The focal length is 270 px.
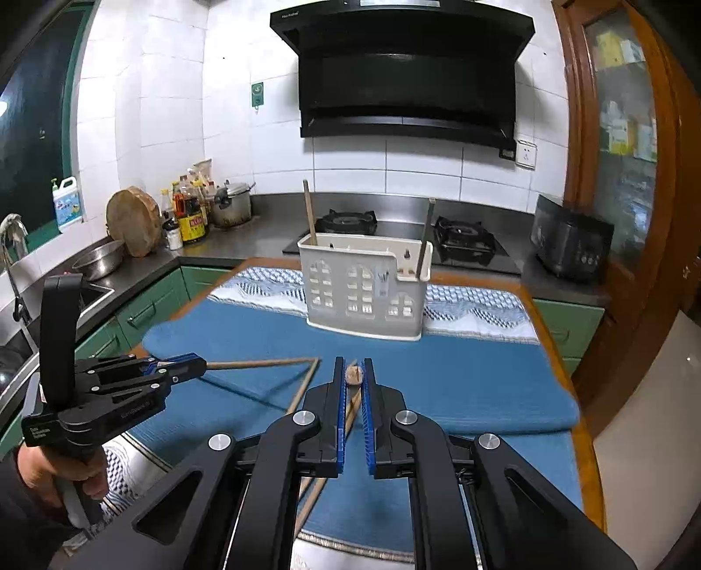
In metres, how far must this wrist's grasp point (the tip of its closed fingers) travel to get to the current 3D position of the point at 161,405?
0.134

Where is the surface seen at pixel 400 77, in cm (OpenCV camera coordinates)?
(19.7, -84.8, 76.4)

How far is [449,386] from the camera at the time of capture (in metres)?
0.327

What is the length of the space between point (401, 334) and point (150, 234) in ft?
3.277

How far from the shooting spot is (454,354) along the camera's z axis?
1.247 ft

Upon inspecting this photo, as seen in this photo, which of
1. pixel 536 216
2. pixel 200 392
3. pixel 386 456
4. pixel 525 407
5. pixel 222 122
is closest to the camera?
pixel 386 456

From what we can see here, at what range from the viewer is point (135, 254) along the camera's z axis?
88.3cm

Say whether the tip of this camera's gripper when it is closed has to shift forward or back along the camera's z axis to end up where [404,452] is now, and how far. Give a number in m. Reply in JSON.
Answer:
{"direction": "back", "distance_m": 0.060}

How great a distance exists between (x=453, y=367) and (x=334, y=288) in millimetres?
209

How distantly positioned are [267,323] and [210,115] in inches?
51.99

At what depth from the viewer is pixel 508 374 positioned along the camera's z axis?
13.11 inches

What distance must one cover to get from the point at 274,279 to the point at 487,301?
46.8cm

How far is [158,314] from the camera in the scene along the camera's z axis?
2.619ft

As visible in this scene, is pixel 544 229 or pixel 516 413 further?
pixel 544 229

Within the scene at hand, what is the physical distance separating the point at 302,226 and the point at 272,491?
1.096 m

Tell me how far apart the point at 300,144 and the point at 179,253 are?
0.708m

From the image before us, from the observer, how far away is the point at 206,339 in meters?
0.413

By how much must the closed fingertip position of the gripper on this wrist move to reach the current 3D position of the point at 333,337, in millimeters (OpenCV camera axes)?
(-26, 26, 297)

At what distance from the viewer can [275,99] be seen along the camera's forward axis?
3.186ft

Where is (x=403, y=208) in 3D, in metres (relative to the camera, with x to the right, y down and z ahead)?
(0.232, -0.387, 1.101)

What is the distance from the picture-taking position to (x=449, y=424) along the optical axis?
270mm

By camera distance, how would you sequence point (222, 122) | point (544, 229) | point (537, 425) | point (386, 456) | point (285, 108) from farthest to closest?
point (222, 122) > point (285, 108) > point (544, 229) > point (537, 425) > point (386, 456)

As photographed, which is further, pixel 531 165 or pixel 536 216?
pixel 531 165

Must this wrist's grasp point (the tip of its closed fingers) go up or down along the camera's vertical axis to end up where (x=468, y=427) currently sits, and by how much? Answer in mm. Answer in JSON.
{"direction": "down", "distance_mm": 112}

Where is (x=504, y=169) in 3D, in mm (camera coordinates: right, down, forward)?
(660, -548, 918)

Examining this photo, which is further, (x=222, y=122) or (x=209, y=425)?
(x=222, y=122)

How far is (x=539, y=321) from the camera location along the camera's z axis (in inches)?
17.91
